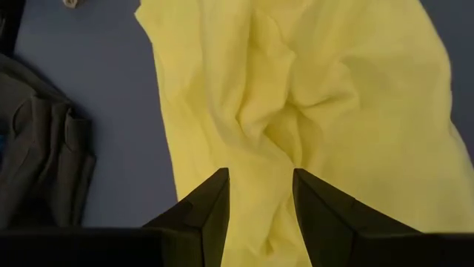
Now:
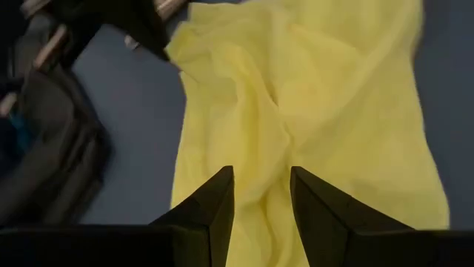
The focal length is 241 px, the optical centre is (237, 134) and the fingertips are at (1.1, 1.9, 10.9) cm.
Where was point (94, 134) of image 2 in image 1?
[68, 110]
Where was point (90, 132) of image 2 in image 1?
[64, 109]
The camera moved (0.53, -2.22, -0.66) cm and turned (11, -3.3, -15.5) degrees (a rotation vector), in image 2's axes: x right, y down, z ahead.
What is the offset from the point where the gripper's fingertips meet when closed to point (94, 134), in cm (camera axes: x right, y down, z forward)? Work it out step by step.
Match in image 1: (68, 110)
Lens distortion: small, but there's too little parallax to triangulate reliably
Depth by eye: about 29.5 cm
Right of the camera: about -17.7 cm
Down from the camera: about 0.0 cm
Offset = (right, down, depth) - fingertips = (-17.7, 0.0, 29.5) - (1.1, 1.9, 10.9) = (-18.8, -1.9, 18.6) cm
Is that point where the fingertips would close? no
